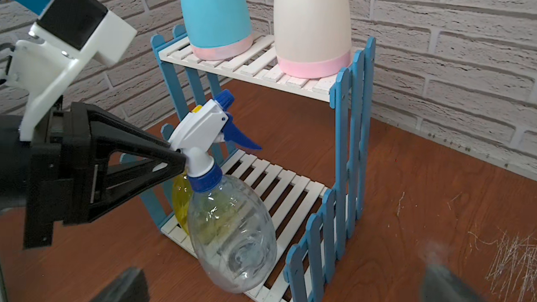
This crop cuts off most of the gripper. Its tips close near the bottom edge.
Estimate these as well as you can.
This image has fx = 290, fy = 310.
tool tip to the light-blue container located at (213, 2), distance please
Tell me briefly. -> About 31.9 centimetres from the light-blue container.
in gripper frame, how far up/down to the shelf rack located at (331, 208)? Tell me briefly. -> Move the gripper 16.4 centimetres down.
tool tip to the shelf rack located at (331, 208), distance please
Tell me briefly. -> About 27.3 centimetres from the shelf rack.
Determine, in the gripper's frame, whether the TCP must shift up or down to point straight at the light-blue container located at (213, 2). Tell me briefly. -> The gripper should go up.
